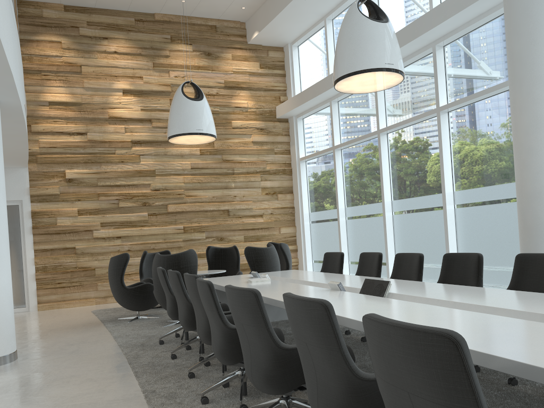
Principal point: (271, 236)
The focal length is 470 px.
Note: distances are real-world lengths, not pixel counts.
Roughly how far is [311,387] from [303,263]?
9705mm

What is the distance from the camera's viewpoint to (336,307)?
10.7ft

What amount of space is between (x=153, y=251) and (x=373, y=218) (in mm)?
5074

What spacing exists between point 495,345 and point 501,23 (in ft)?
20.9

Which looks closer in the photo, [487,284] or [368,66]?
[368,66]

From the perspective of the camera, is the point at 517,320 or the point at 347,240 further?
the point at 347,240

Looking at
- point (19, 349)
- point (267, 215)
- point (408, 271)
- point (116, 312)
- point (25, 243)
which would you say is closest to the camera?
point (408, 271)

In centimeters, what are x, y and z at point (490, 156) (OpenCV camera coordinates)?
(328, -121, 709)

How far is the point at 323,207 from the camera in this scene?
451 inches

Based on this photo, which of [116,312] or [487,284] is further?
[116,312]

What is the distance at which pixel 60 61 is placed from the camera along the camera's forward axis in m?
10.4

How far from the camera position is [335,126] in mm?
10637

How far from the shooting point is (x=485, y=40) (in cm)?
704

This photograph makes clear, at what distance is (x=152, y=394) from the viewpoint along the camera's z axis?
3.94 metres

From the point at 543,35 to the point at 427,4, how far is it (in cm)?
325

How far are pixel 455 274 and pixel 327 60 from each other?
740 centimetres

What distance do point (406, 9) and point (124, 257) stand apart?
664 cm

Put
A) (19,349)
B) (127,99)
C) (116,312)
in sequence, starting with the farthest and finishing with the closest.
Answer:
(127,99), (116,312), (19,349)

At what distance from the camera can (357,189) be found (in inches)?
403

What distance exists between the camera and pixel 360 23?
5560mm

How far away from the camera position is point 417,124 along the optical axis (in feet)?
27.8

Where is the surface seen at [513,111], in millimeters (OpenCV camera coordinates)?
(2897, -1501, 5640)

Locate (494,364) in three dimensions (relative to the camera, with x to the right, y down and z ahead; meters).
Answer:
(0.87, 0.50, 1.85)
